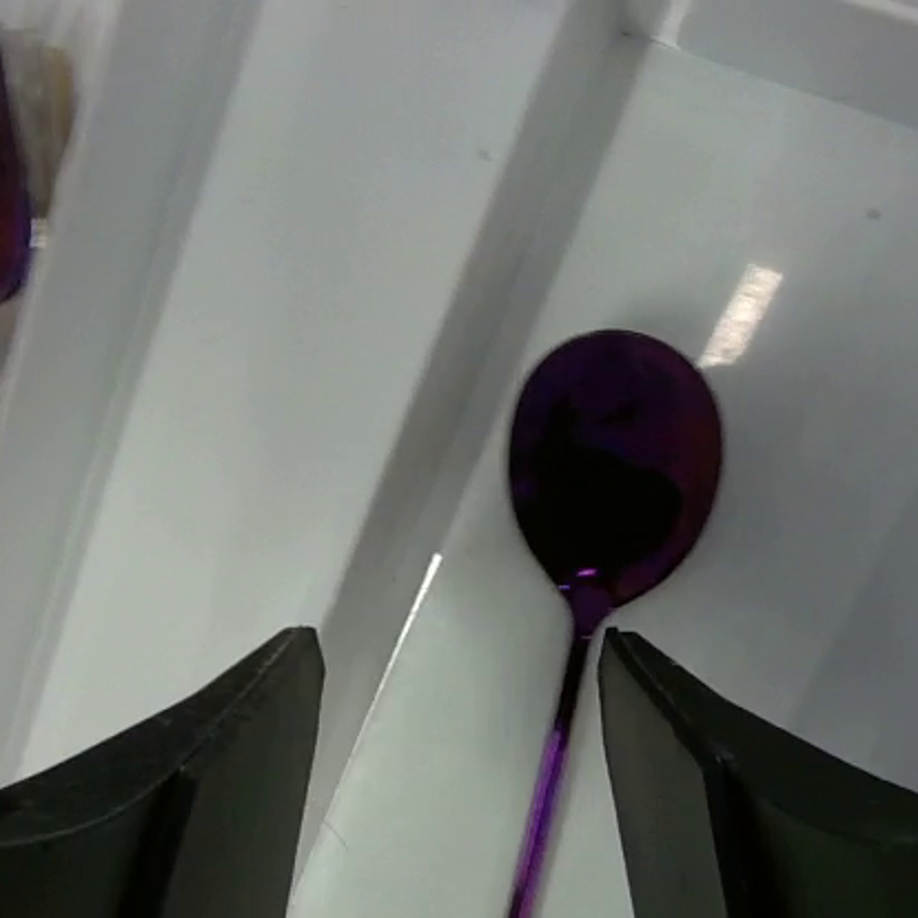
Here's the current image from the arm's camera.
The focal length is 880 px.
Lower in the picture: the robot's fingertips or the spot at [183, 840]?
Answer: the spot at [183, 840]
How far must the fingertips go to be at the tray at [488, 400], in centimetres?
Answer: 5.4 centimetres
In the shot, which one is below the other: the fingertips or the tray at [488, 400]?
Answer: the fingertips
